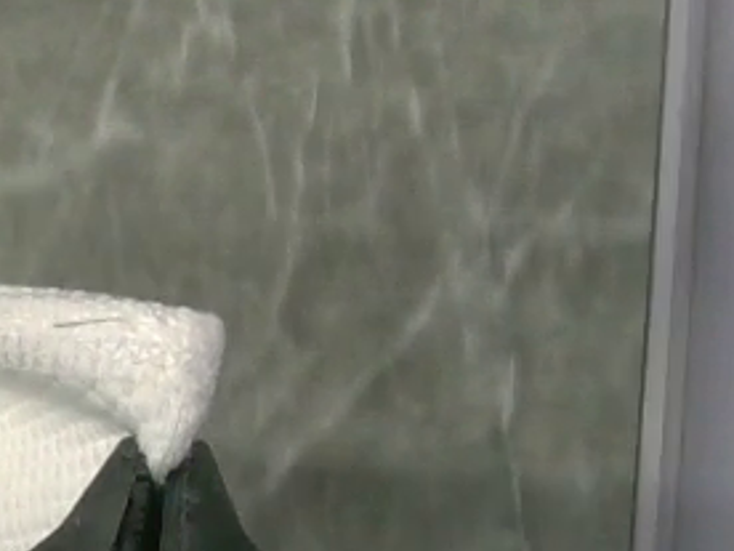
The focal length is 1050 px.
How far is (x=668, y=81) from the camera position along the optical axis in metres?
0.518

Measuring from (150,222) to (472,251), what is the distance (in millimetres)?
148

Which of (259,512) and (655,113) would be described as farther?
(655,113)

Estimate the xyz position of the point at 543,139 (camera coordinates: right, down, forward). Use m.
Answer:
(0.079, -0.062, 0.504)

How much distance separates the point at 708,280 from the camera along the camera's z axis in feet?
1.700

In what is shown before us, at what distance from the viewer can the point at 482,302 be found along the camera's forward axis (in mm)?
489

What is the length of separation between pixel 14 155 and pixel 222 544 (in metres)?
0.416

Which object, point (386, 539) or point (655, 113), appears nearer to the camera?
point (386, 539)

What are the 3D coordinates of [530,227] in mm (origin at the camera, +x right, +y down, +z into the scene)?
(73, -21, 497)

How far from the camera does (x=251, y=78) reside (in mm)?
495

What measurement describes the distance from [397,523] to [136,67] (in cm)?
24.3

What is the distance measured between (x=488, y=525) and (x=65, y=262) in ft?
0.743

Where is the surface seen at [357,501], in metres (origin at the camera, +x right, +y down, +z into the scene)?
(-0.005, 0.102, 0.470)

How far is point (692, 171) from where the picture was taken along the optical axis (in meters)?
0.520

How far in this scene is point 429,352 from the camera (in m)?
0.483

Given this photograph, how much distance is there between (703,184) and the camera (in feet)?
1.732

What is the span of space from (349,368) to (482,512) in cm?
8.7

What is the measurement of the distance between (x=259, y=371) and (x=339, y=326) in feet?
0.137

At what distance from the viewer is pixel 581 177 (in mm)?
503

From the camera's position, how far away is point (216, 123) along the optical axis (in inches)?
19.29
